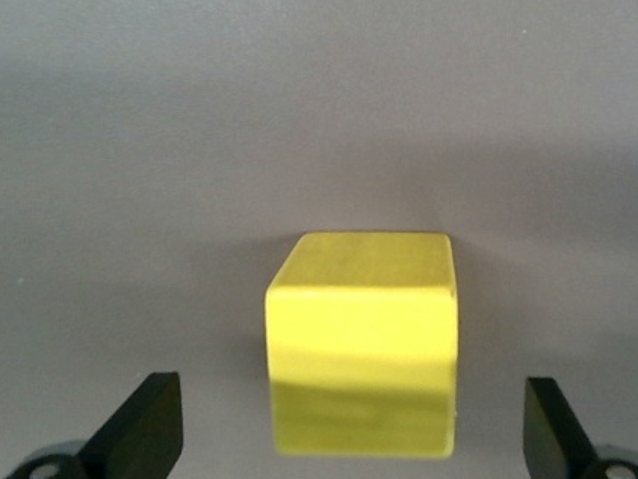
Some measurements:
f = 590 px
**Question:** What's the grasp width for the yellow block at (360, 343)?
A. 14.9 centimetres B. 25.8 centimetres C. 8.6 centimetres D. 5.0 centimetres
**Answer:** D

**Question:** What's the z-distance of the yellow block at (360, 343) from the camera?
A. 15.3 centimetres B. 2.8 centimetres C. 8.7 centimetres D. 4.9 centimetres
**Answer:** A

